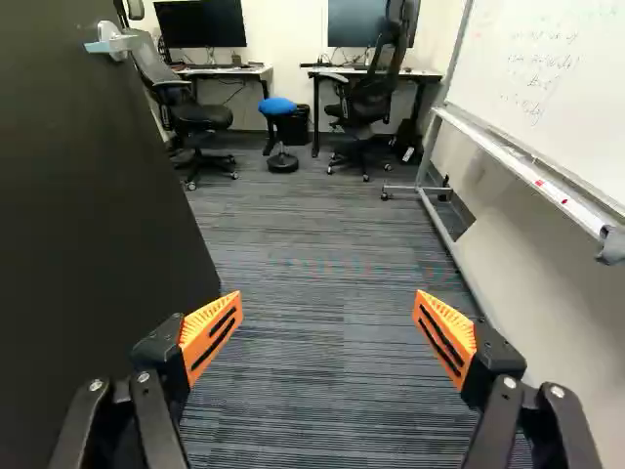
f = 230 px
the blue stool near [276, 106] observed depth ... 1.92 m
the spot at pixel [517, 289] depth (from camera) ... 0.98 m
the wheeled whiteboard near [547, 88]–the door near [88, 215] distance ... 1.34 m
